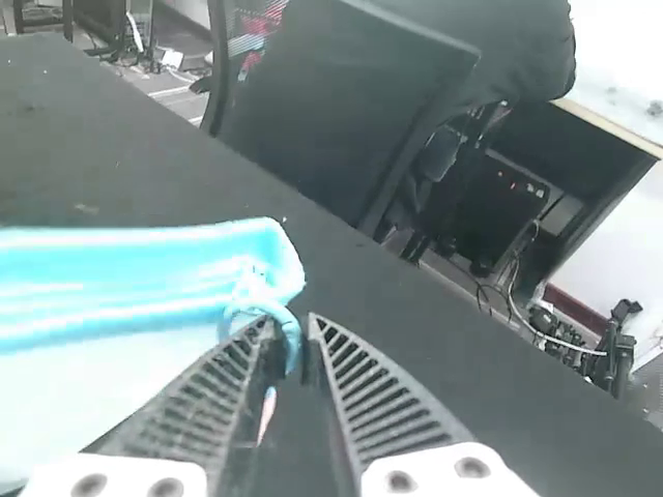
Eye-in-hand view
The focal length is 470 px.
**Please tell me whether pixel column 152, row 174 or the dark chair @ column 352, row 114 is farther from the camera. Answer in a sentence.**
Of pixel column 152, row 174 and the dark chair @ column 352, row 114, the one sitting further away is the dark chair @ column 352, row 114.

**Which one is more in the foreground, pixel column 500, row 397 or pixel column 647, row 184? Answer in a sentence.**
Of pixel column 500, row 397 and pixel column 647, row 184, the shallower in depth is pixel column 500, row 397.

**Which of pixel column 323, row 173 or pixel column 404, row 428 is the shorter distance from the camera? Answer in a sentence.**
Comparing pixel column 323, row 173 and pixel column 404, row 428, the smaller distance from the camera belongs to pixel column 404, row 428.

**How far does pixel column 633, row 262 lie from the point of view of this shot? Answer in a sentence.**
The distance between the camera and pixel column 633, row 262 comes out to 1.396 meters.

